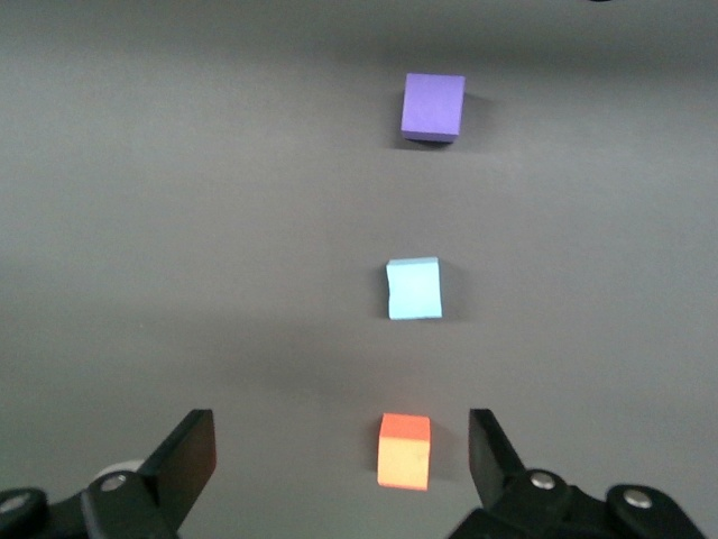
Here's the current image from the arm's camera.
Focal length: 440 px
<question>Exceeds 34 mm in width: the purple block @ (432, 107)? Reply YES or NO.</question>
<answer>YES.</answer>
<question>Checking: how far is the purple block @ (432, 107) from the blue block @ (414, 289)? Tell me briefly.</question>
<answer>It's about 206 mm.</answer>
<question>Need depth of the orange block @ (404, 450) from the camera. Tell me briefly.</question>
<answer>That's 531 mm.</answer>
